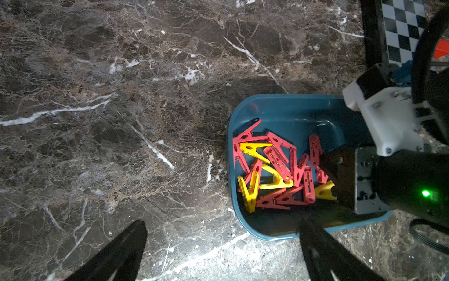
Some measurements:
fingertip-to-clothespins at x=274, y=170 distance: 171 mm
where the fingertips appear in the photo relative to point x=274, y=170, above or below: below
